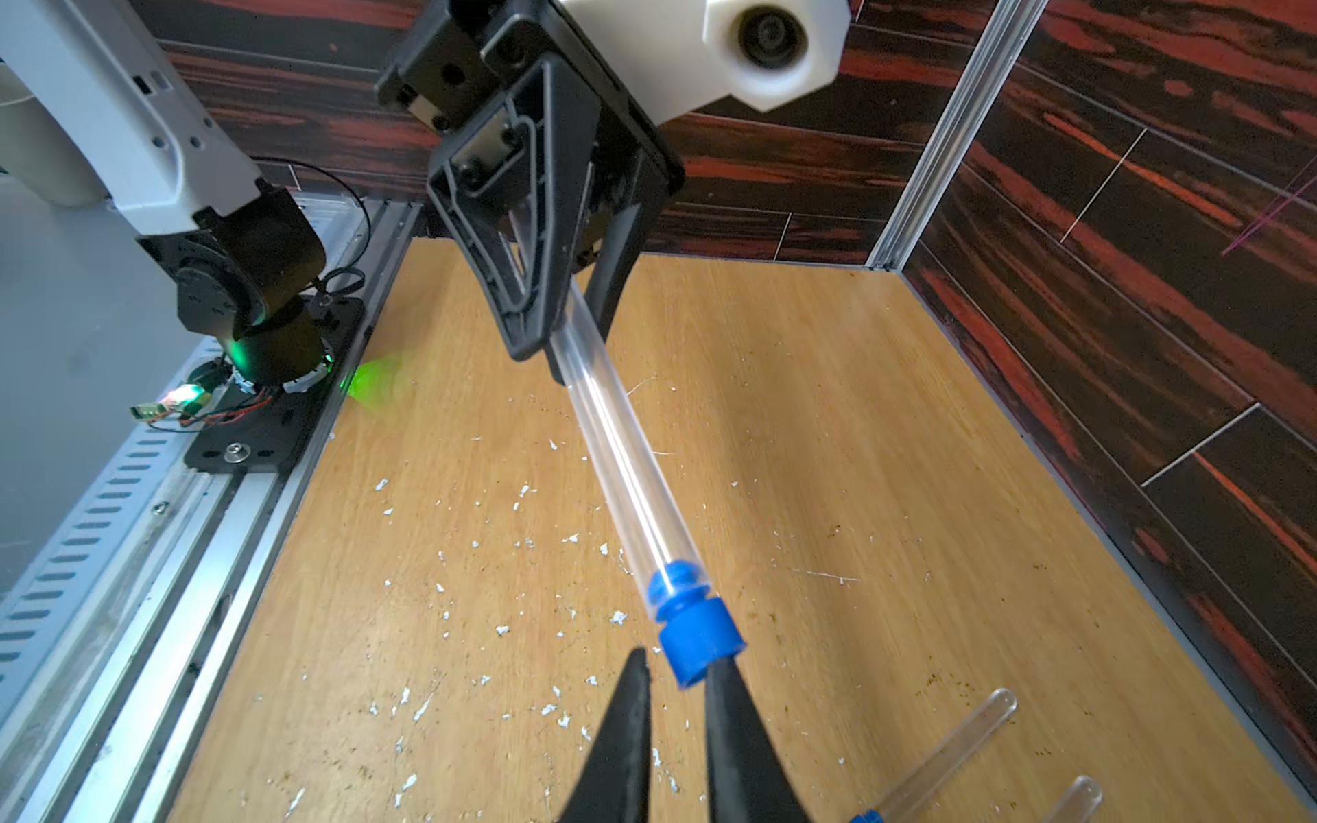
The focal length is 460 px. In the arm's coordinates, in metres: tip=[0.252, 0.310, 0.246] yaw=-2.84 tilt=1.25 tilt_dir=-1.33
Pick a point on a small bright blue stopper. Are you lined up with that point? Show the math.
Small bright blue stopper: pixel (693, 634)
Where the gripper would land if lowered vertically: (663, 682)
Error right in the picture ≈ 0.006 m
Error up in the picture ≈ 0.008 m
Picture right, in the arm's axes = (cos(yaw), sin(yaw)) = (cos(-2.84), sin(-2.84)) = (-0.955, -0.297)
Picture up, in the arm's axes = (-sin(yaw), cos(yaw)) = (0.297, -0.955)
Move = error right × picture right + error up × picture up = 0.006 × (-0.955, -0.297) + 0.008 × (0.297, -0.955) = (-0.003, -0.009) m
New position = tip + move = (0.252, 0.310) + (-0.003, -0.009) = (0.249, 0.301) m
Distance to move = √((-0.003)² + (-0.009)²) = 0.009 m
Lined up (within 0.02 m)? 0.009 < 0.02, so yes
